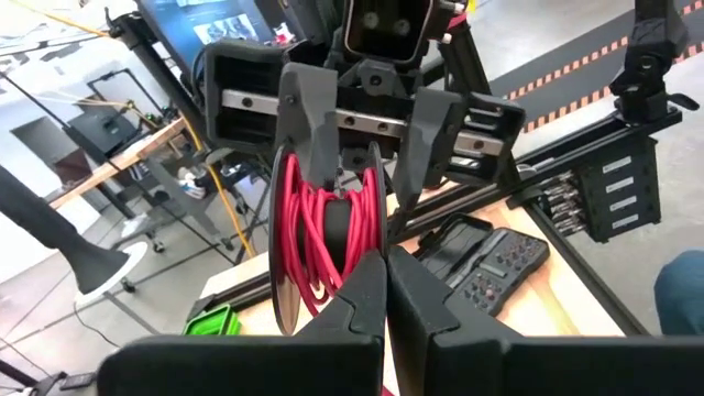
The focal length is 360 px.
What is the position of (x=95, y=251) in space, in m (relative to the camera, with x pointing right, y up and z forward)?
(-1.361, -0.262, 1.849)

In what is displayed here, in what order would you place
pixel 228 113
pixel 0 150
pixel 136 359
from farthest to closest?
1. pixel 0 150
2. pixel 228 113
3. pixel 136 359

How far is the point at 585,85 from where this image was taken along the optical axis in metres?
2.189

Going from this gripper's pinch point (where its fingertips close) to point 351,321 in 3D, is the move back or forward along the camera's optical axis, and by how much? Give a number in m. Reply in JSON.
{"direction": "back", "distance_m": 0.048}

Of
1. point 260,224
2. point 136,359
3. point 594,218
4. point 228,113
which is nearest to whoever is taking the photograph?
point 136,359

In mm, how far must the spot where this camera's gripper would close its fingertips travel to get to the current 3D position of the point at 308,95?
103

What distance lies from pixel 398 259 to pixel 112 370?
69 mm

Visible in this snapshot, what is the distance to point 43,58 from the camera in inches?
155.62

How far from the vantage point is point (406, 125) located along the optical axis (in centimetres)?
20.3

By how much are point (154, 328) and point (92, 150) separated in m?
1.882

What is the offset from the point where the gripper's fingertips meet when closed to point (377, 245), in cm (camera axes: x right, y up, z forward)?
(-0.3, 0.4, 0.9)

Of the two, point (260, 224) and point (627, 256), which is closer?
point (627, 256)

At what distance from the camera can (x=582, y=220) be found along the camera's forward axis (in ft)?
2.266

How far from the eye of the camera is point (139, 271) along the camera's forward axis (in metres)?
3.572

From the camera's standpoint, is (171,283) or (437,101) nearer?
(437,101)

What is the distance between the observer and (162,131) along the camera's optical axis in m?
2.846

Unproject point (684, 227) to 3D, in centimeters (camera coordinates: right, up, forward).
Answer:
(115.0, -9.0, 122.9)

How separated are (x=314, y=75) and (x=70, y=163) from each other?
3.841m

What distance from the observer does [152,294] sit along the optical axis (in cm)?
303.6

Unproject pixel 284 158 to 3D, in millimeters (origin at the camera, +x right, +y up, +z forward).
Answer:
(-26, 15, 131)

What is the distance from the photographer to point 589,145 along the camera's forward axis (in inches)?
24.11

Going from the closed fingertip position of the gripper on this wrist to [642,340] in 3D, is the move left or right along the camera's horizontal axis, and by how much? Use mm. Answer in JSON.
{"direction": "right", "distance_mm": 18}

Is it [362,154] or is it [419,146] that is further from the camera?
[362,154]

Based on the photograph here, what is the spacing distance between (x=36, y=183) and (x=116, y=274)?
8.432 ft

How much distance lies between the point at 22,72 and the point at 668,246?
18.538 feet

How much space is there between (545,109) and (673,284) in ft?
6.525

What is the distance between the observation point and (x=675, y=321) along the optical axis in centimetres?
49.7
